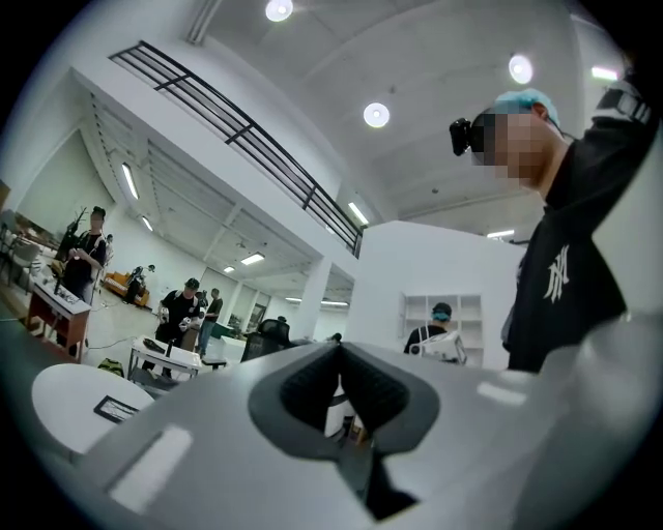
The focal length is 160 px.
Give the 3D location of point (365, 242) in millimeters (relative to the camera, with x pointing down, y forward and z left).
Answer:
(-440, 3349, -694)

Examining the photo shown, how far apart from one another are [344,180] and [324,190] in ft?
5.283

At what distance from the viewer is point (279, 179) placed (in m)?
2.153

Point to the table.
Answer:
(58, 399)

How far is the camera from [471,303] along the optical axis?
150.2 centimetres

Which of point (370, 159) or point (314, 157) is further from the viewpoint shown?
point (370, 159)

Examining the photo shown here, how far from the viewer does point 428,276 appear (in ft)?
7.203

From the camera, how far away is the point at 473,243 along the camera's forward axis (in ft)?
6.286

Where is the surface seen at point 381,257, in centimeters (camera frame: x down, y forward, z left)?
(-10.8, 291.2, -92.5)

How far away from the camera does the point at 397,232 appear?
2937 millimetres

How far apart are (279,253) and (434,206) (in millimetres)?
5277

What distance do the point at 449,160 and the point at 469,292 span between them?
12.625 ft

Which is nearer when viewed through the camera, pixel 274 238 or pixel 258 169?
pixel 258 169

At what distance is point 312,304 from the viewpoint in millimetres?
2244

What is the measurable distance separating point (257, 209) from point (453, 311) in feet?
8.925

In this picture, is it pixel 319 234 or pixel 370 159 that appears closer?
pixel 319 234

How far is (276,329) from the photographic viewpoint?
4.587 ft

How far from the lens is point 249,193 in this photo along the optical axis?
1.644 meters
